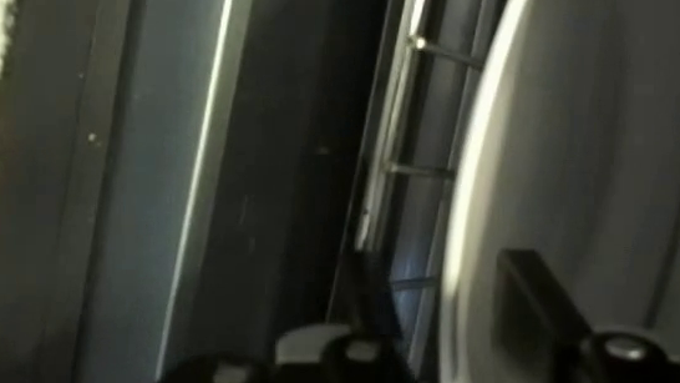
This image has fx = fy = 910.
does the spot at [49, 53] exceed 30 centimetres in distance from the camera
No
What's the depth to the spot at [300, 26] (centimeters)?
25.6 centimetres
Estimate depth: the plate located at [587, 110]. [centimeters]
23.8 centimetres
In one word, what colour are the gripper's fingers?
Black
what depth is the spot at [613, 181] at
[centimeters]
26.9 centimetres
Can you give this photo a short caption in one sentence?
A close-up view of a large rounded object with a bright rim beside a metal frame with thin bars.
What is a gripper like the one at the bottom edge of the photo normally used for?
It is used to grasp and move objects.
